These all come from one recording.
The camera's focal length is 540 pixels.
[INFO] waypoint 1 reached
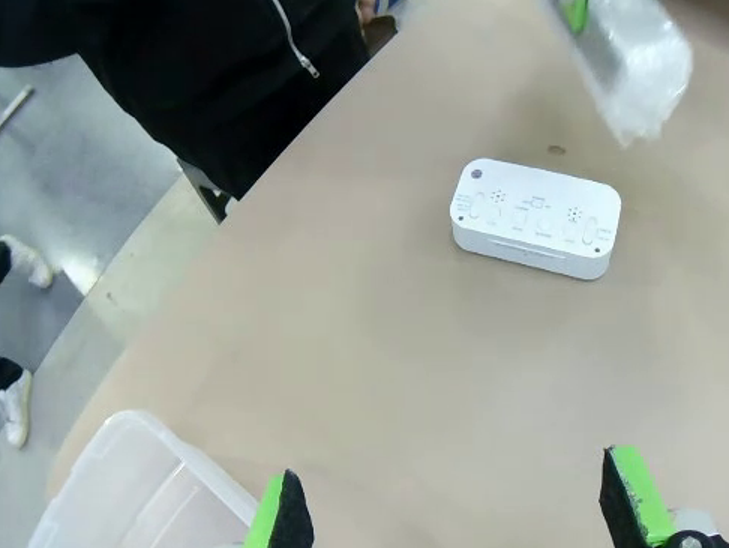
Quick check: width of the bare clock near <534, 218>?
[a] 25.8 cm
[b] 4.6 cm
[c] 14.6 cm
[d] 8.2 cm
d
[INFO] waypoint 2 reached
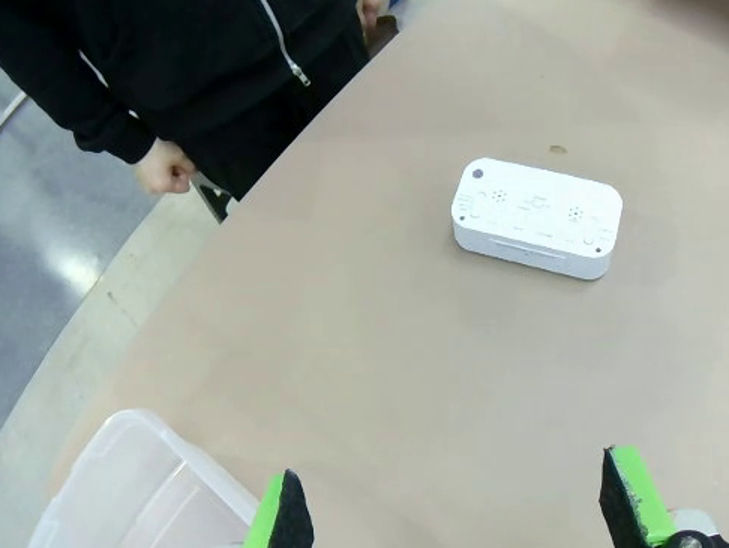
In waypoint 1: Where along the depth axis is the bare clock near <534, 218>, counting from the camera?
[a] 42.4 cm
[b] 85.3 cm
a
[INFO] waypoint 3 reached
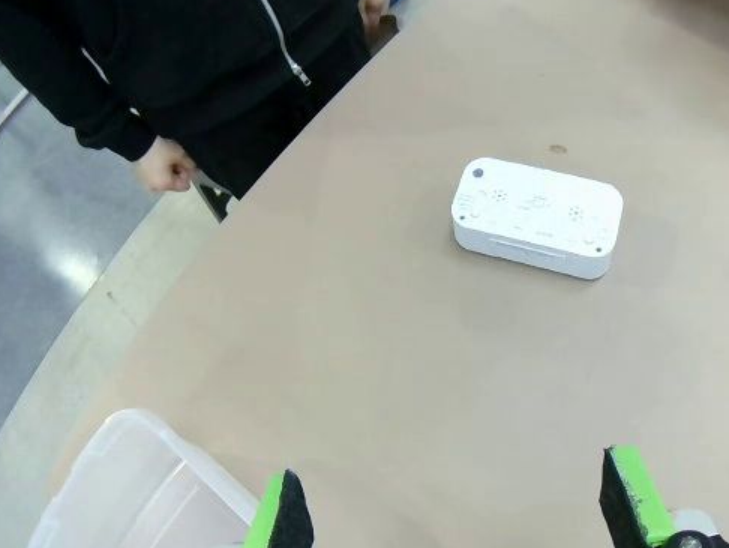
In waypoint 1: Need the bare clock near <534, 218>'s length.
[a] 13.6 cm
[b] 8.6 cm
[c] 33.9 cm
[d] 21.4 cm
a
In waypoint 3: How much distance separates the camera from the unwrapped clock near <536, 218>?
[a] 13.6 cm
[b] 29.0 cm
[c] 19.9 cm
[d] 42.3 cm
d
